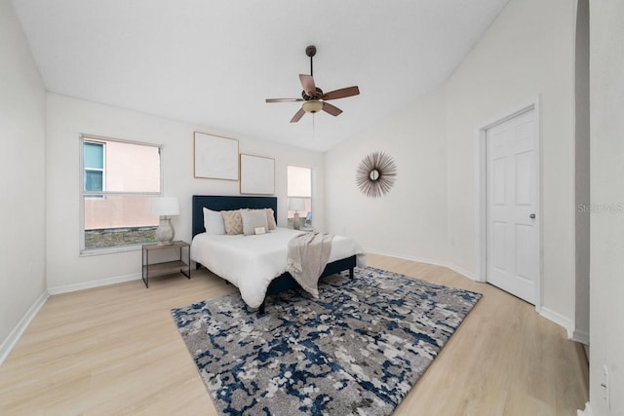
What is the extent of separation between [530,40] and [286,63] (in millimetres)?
2523

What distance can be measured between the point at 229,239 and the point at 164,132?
6.47 ft

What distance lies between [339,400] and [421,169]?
3.67 meters

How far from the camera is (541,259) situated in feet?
6.96

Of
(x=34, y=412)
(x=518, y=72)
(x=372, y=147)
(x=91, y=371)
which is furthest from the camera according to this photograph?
(x=372, y=147)

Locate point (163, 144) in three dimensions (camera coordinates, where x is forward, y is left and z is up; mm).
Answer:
(3395, 2276, 970)

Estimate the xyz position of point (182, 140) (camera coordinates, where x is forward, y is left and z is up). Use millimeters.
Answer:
(3582, 2086, 1087)

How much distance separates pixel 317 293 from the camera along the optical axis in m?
2.44

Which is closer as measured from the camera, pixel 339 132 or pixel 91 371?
pixel 91 371

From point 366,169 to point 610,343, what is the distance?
416 cm

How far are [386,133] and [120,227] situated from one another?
15.5ft

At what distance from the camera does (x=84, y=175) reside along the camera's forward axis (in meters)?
2.85

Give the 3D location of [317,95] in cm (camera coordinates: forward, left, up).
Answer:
(236, -6, 119)

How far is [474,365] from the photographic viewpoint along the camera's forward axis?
1459 millimetres

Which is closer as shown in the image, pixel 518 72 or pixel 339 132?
pixel 518 72

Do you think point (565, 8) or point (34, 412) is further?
point (565, 8)

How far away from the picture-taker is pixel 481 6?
2365 millimetres

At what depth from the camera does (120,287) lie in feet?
9.34

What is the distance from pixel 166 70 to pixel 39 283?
269 cm

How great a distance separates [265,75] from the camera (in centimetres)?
284

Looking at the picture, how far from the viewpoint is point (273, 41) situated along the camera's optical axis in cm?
237

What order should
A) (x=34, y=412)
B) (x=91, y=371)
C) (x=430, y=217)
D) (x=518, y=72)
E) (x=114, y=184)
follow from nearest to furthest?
(x=34, y=412) → (x=91, y=371) → (x=518, y=72) → (x=114, y=184) → (x=430, y=217)

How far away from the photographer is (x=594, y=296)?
1.03 metres
